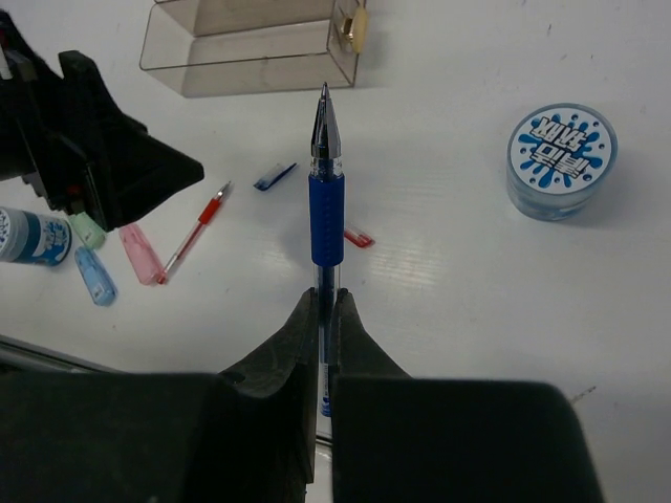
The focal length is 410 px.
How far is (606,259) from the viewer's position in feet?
1.000

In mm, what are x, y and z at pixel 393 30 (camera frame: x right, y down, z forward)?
(48, -212, 399)

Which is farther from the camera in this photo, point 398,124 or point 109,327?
point 109,327

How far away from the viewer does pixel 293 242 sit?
404mm

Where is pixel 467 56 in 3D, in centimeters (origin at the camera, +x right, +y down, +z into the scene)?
(11.0, -17.3, 36.7)

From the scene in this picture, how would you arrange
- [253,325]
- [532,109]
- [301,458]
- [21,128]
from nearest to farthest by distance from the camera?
[301,458] < [21,128] < [532,109] < [253,325]

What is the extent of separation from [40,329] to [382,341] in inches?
17.80

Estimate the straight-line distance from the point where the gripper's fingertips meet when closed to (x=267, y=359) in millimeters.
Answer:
65

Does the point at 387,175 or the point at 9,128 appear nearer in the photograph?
the point at 9,128

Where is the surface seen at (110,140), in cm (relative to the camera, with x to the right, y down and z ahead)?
(-13.7, -6.3, 23.8)

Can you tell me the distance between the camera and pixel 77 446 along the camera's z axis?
0.099ft

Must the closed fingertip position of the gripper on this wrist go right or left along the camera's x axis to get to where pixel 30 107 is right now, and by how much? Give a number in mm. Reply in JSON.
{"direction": "left", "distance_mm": 159}

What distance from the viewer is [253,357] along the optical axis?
86 mm

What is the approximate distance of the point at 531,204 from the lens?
0.957ft

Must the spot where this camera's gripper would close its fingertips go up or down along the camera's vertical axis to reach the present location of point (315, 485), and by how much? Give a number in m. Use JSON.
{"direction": "down", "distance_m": 0.027}

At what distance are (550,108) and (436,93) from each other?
12.6 cm

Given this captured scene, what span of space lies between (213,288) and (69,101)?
0.247m

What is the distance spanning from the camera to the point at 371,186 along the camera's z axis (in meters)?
0.382

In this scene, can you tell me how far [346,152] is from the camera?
15.62 inches

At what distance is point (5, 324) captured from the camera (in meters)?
0.546

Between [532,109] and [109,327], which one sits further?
[109,327]

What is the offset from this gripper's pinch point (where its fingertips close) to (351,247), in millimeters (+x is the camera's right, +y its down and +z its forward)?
(12, -20, 231)

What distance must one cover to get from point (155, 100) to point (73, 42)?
20.5cm

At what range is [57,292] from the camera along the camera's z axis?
51.7 cm

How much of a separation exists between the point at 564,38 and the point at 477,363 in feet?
0.913

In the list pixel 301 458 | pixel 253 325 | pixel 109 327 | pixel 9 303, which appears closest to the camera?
pixel 301 458

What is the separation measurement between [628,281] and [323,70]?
1.009ft
